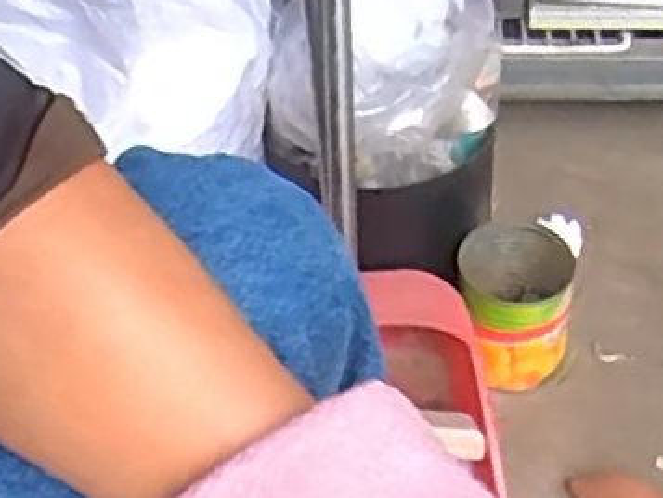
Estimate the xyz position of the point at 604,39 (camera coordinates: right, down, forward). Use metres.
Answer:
(0.280, -0.213, 1.057)

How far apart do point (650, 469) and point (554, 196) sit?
0.352 metres

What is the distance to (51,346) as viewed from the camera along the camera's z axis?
0.333 meters

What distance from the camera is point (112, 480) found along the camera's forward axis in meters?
0.336

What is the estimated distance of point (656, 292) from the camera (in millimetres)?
1028

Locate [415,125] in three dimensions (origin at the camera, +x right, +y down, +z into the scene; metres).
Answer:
(0.067, -0.098, 0.838)

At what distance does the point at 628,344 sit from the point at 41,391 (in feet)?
2.452

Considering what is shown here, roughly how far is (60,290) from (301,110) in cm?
56.6

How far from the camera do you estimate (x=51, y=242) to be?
339 millimetres

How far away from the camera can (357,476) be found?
304 millimetres

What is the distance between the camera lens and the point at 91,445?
0.335 m

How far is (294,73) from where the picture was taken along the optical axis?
0.888 m

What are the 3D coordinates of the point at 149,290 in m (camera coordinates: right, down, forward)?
(-0.055, 0.012, 0.343)

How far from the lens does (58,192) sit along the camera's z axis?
34.8 cm

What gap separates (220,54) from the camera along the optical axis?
2.841ft

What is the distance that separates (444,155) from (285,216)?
53.6 cm
